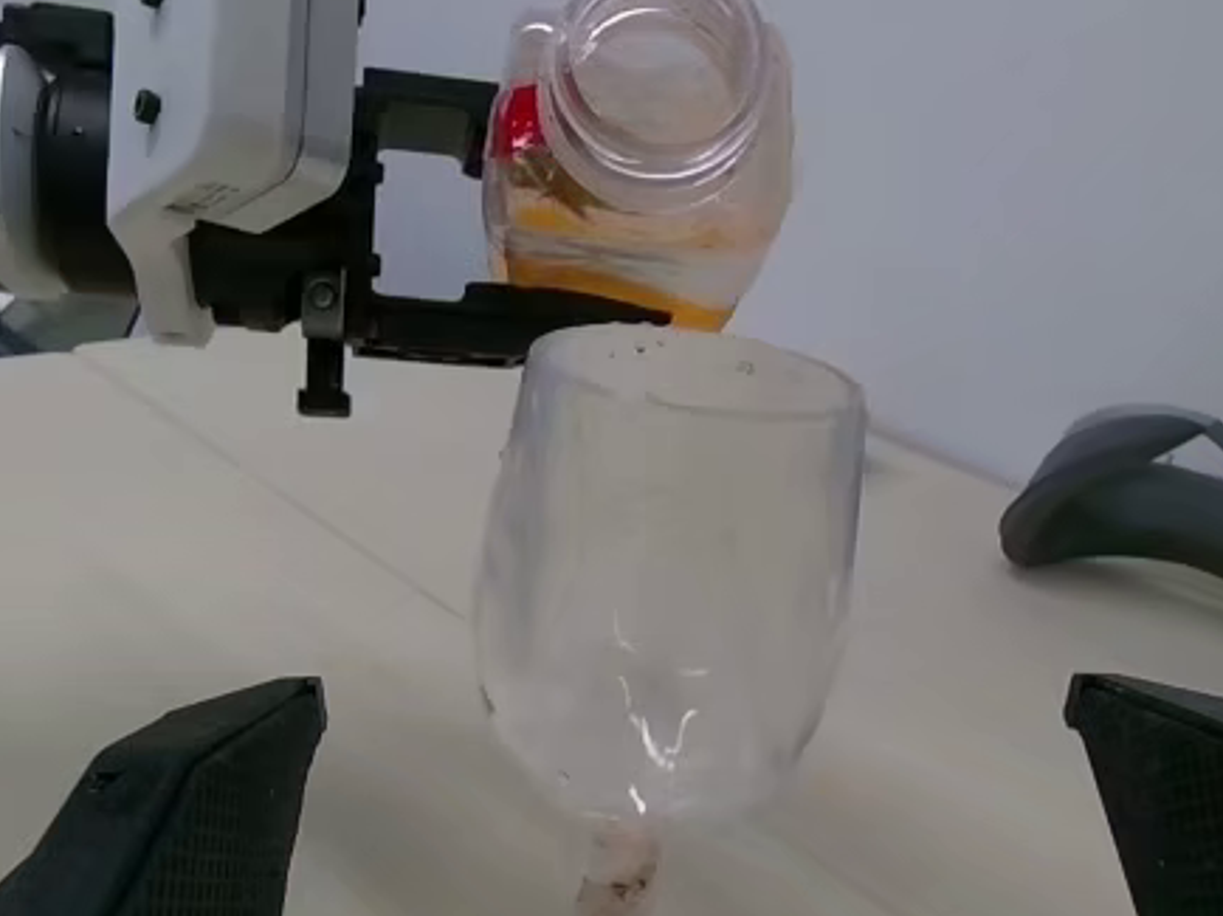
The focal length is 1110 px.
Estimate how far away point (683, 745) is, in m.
0.200
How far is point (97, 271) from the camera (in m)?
0.233
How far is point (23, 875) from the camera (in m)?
0.067
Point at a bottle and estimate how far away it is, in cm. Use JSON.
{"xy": [641, 136], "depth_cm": 20.9}
